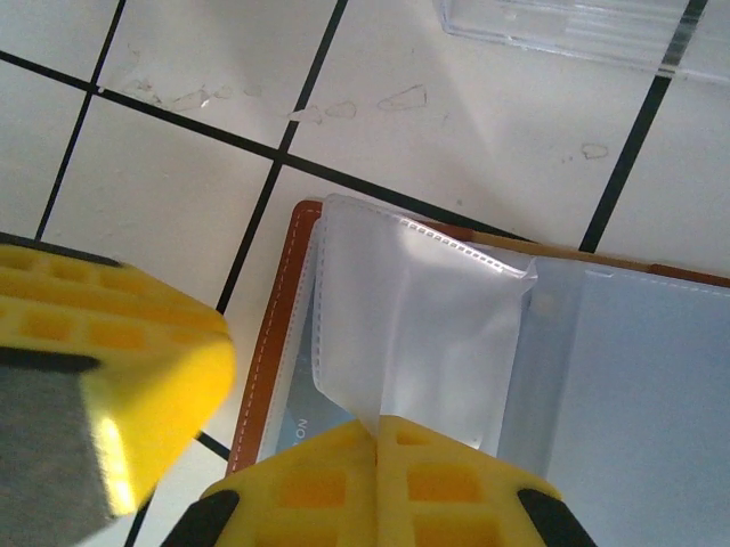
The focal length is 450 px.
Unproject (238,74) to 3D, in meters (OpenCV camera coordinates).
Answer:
(-0.045, -0.073, 0.161)

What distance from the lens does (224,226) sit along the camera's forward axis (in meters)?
0.16

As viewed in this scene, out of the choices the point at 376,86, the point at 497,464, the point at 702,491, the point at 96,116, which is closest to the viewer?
the point at 497,464

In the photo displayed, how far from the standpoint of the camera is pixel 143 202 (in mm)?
172

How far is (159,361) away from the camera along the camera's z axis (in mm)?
90

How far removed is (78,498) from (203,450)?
2.87 inches

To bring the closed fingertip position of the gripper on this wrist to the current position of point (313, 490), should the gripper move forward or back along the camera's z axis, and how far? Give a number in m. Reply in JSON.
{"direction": "back", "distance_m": 0.022}

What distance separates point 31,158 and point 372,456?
8.20 inches

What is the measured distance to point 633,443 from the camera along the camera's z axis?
0.10m

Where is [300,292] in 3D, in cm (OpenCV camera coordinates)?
(-2.1, 0.4, 14.5)

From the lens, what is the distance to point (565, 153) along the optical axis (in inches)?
4.79

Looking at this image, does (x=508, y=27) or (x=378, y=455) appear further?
(x=508, y=27)

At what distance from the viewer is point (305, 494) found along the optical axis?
0.07 m

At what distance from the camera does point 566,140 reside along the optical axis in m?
0.12

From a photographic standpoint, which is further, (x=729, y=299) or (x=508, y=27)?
(x=508, y=27)

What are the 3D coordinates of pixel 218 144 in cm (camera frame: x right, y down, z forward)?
(-5.3, -4.8, 16.2)

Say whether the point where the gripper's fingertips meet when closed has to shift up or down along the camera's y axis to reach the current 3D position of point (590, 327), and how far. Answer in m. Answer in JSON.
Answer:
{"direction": "up", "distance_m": 0.022}

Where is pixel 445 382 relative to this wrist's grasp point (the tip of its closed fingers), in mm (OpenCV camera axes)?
(19, -7, 26)

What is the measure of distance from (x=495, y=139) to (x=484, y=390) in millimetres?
70

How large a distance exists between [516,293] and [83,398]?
98 millimetres

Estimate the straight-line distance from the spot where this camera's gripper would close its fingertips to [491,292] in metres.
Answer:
0.05

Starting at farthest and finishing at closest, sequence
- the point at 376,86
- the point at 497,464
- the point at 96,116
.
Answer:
the point at 96,116 → the point at 376,86 → the point at 497,464

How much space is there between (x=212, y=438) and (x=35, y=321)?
0.08 m

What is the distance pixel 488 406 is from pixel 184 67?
0.16 m

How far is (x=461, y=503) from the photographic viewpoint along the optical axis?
0.07 metres

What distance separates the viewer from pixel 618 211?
11.6 cm

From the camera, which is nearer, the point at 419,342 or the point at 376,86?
the point at 419,342
